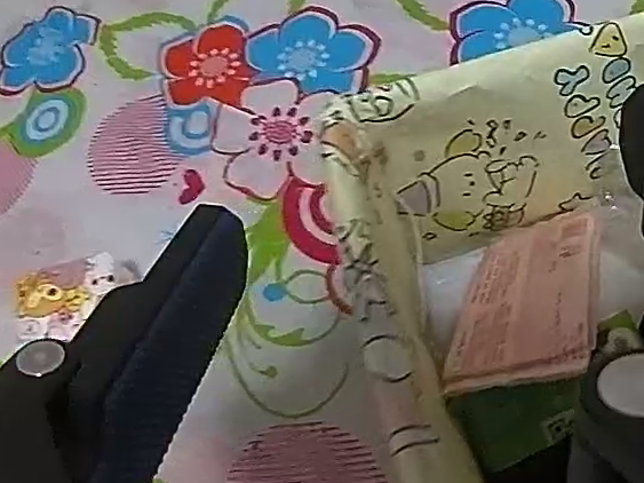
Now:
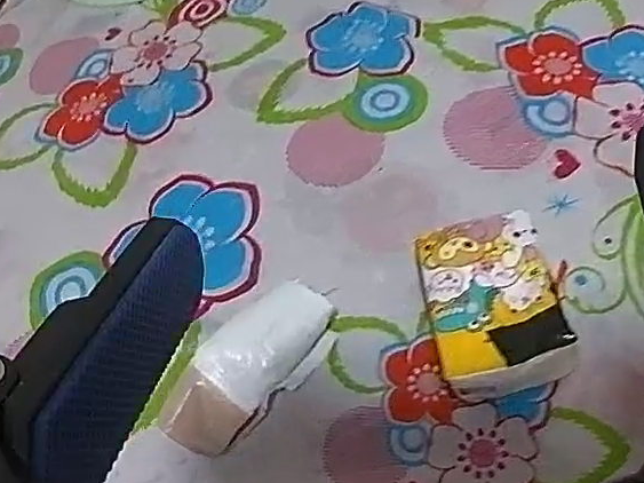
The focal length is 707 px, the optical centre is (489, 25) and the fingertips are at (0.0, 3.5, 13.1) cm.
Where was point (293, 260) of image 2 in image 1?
out of view
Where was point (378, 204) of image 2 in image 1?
[18, 238]
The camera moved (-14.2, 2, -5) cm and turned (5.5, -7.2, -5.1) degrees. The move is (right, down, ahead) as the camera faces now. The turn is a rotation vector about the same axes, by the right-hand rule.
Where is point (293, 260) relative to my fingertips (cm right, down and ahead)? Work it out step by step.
Same point in image 1: out of view, so can't triangulate
Depth by eye ≈ 30.4 cm
Right of the camera ≈ -9.0 cm
Down from the camera ≈ 10.8 cm
Offset = (right, down, depth) − fingertips = (-9.0, 10.8, 30.4) − (0.0, 3.5, 13.1) = (-9.0, 7.3, 17.3) cm
Between the fingers? no
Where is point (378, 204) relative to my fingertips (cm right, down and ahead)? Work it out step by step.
Same point in image 1: (18, 238)
Lens distortion: too large to triangulate
Depth by eye ≈ 33.2 cm
Right of the camera ≈ -5.4 cm
Down from the camera ≈ 8.7 cm
Offset = (right, down, depth) − fingertips = (-5.4, 8.7, 33.2) − (0.0, 3.5, 13.1) = (-5.4, 5.2, 20.1) cm
Between the fingers? no
